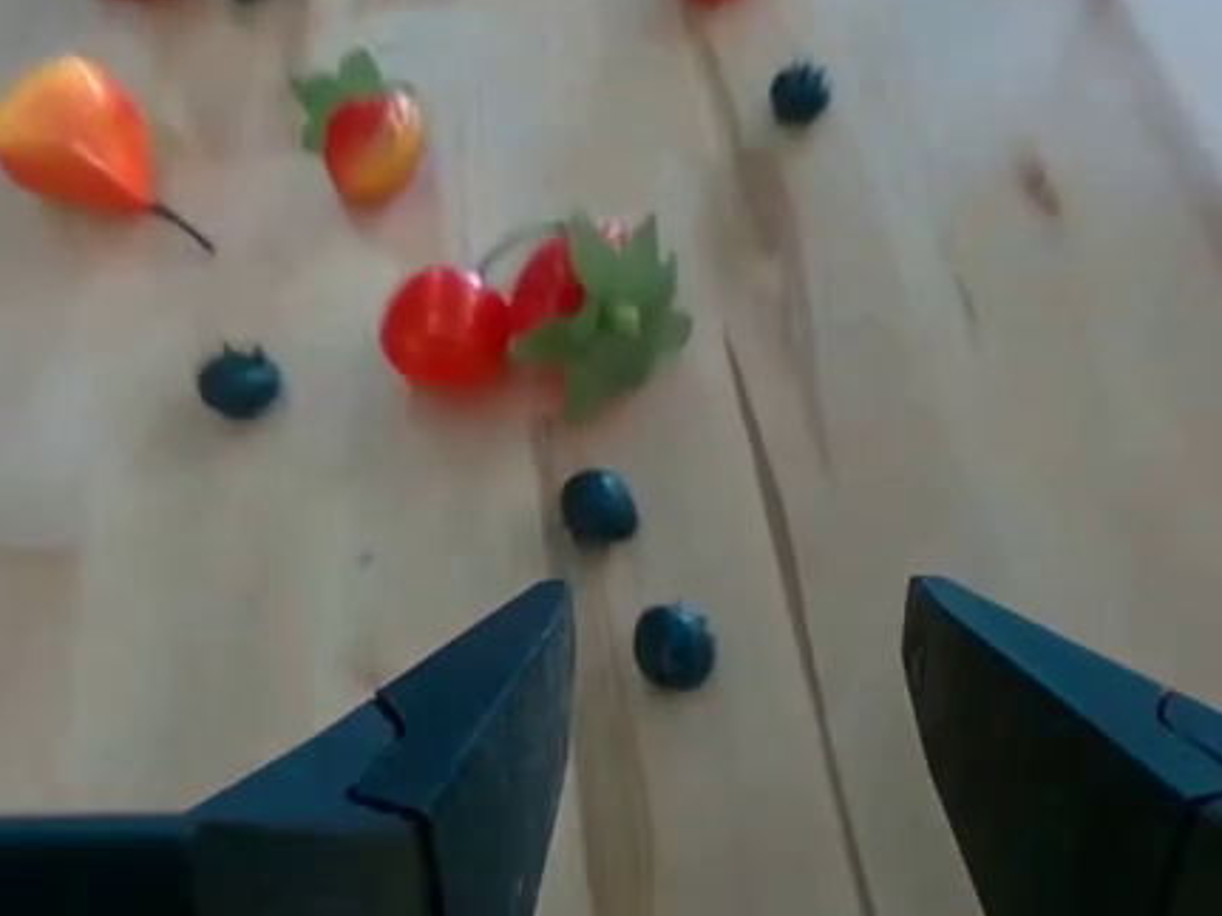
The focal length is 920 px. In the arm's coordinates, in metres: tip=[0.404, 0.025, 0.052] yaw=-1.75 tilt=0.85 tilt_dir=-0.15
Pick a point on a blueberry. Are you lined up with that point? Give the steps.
Blueberry: pixel (676, 648)
Going straight down, the gripper lands at: (735, 740)
Gap right in the picture ≈ -0.010 m
Gap up in the picture ≈ 0.014 m
Picture right, in the arm's axes = (cos(yaw), sin(yaw)) = (cos(-1.75), sin(-1.75)) = (-0.178, -0.984)
Picture up, in the arm's axes = (-sin(yaw), cos(yaw)) = (0.984, -0.178)
Move = gap right * picture right + gap up * picture up = -0.010 * (-0.178, -0.984) + 0.014 * (0.984, -0.178) = (0.016, 0.007) m
New position = tip + move = (0.404, 0.025) + (0.016, 0.007) = (0.420, 0.032) m
Distance to move = sqrt(0.016^2 + 0.007^2) = 0.017 m
Lined up (within 0.02 m)? 0.017 < 0.02, so yes
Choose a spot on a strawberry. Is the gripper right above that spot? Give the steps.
Strawberry: pixel (596, 287)
Going straight down, the gripper lands at: (735, 740)
Gap right in the picture ≈ -0.025 m
Gap up in the picture ≈ 0.075 m
Picture right, in the arm's axes = (cos(yaw), sin(yaw)) = (cos(-1.75), sin(-1.75)) = (-0.178, -0.984)
Picture up, in the arm's axes = (-sin(yaw), cos(yaw)) = (0.984, -0.178)
Move = gap right * picture right + gap up * picture up = -0.025 * (-0.178, -0.984) + 0.075 * (0.984, -0.178) = (0.078, 0.011) m
New position = tip + move = (0.404, 0.025) + (0.078, 0.011) = (0.482, 0.036) m
Distance to move = sqrt(0.078^2 + 0.011^2) = 0.079 m
Lined up (within 0.02 m)? 0.079 >= 0.02, so no
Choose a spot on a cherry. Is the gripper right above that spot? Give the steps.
Cherry: pixel (446, 327)
Going straight down, the gripper lands at: (735, 740)
Gap right in the picture ≈ -0.054 m
Gap up in the picture ≈ 0.075 m
Picture right, in the arm's axes = (cos(yaw), sin(yaw)) = (cos(-1.75), sin(-1.75)) = (-0.178, -0.984)
Picture up, in the arm's axes = (-sin(yaw), cos(yaw)) = (0.984, -0.178)
Move = gap right * picture right + gap up * picture up = -0.054 * (-0.178, -0.984) + 0.075 * (0.984, -0.178) = (0.083, 0.040) m
New position = tip + move = (0.404, 0.025) + (0.083, 0.040) = (0.487, 0.065) m
Distance to move = sqrt(0.083^2 + 0.040^2) = 0.092 m
Lined up (within 0.02 m)? 0.092 >= 0.02, so no
